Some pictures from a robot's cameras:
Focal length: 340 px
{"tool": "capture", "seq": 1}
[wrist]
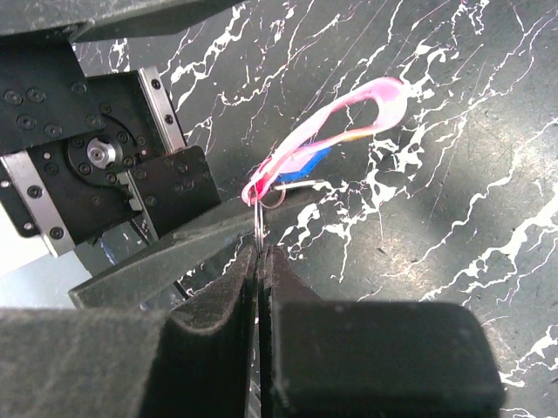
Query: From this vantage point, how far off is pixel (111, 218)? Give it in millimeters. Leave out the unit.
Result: 180
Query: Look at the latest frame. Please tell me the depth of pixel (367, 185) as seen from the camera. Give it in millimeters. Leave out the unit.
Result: 287
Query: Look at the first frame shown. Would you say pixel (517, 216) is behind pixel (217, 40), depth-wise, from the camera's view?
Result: no
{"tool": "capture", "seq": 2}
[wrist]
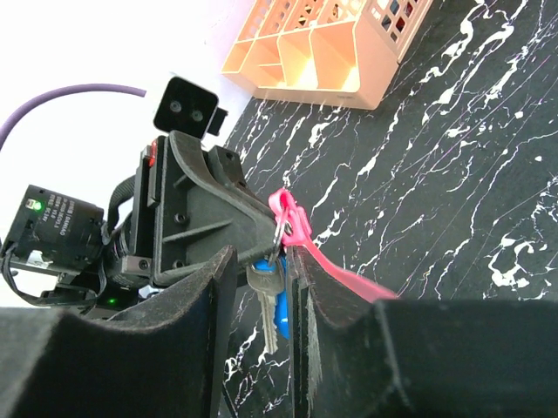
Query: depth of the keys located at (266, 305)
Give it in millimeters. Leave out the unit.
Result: 173
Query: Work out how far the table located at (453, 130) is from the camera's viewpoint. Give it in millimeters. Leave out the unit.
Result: 343
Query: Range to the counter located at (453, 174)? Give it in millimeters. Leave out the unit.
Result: 327
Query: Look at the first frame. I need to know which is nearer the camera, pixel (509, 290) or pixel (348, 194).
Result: pixel (509, 290)
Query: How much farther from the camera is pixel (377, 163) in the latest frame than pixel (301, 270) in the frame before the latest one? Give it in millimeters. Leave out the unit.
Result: 76
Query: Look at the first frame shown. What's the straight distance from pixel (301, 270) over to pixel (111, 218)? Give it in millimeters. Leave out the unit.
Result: 189
